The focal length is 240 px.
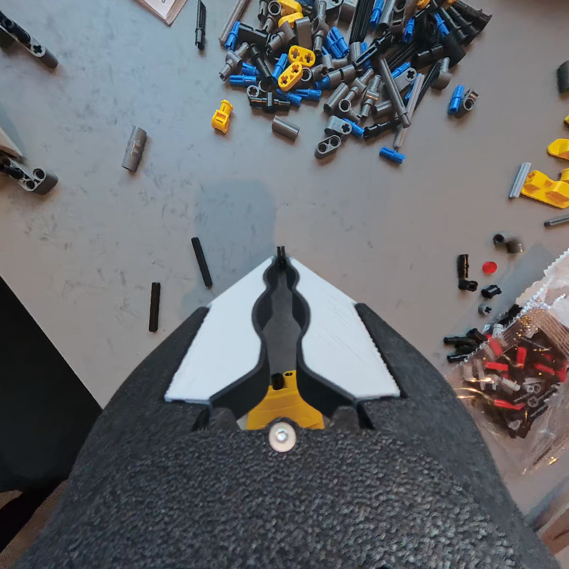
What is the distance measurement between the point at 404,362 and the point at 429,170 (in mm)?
142

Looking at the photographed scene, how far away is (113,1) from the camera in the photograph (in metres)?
0.136

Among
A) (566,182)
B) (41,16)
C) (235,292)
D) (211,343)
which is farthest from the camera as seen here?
(566,182)

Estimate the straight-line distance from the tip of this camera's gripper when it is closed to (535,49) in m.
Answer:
0.212

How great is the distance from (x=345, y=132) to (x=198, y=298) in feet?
0.459

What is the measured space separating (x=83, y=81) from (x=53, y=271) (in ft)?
0.372

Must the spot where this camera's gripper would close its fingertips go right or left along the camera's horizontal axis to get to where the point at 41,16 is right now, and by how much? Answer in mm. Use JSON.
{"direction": "left", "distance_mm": 136}

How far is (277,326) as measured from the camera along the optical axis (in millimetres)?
159

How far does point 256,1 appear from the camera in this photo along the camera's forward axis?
141 millimetres

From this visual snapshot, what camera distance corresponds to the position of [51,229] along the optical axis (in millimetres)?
144

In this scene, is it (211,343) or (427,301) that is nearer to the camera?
(211,343)

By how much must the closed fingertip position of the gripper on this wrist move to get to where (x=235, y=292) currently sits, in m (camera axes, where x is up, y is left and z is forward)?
(-0.017, 0.021, -0.049)

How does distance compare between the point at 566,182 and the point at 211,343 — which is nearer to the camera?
the point at 211,343

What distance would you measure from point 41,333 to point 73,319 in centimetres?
14.0

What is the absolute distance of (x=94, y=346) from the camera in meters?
0.152

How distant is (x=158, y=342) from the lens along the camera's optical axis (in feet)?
0.508

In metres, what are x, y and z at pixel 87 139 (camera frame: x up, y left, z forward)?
(0.086, 0.117, 0.141)

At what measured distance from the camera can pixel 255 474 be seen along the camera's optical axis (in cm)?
4.6

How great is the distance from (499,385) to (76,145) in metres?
0.311

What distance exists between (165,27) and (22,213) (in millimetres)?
138

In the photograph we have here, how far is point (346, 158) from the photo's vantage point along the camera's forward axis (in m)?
0.153

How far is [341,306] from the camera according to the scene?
9.6 centimetres

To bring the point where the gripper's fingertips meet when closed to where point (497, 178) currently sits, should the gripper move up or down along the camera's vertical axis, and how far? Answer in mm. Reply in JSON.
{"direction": "up", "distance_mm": 57}

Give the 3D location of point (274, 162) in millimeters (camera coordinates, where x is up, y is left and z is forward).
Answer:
(77, 6, 150)

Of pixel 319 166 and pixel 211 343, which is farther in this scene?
pixel 319 166

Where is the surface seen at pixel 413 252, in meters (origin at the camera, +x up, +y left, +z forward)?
(0.021, -0.087, 0.161)

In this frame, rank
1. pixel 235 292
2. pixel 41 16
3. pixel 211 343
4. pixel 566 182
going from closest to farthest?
pixel 211 343 < pixel 235 292 < pixel 41 16 < pixel 566 182
